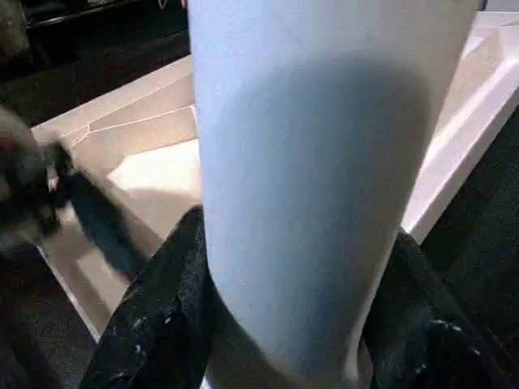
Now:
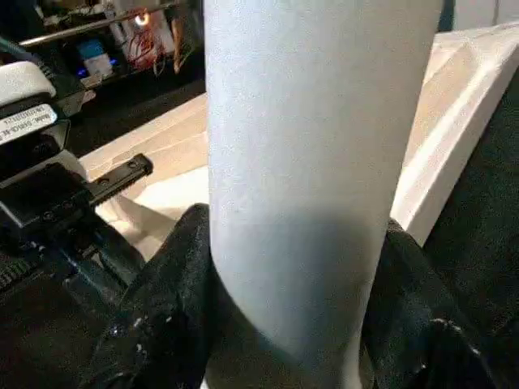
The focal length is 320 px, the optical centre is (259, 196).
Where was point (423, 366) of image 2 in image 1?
on the gripper
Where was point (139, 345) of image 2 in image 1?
on the gripper
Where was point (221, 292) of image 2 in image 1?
on the gripper
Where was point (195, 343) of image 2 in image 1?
on the gripper
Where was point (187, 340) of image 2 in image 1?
on the gripper
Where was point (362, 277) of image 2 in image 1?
on the gripper
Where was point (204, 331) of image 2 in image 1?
on the gripper
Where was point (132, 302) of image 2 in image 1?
on the gripper
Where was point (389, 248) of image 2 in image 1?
on the gripper
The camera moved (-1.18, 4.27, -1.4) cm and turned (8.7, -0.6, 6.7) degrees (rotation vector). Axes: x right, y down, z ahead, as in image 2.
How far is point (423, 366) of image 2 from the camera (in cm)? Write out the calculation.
Same point in image 1: it moves with the camera, so can't triangulate
Depth ≈ 6.3 cm
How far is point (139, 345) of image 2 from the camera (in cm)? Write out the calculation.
Same point in image 1: it moves with the camera, so can't triangulate
Depth ≈ 5.5 cm
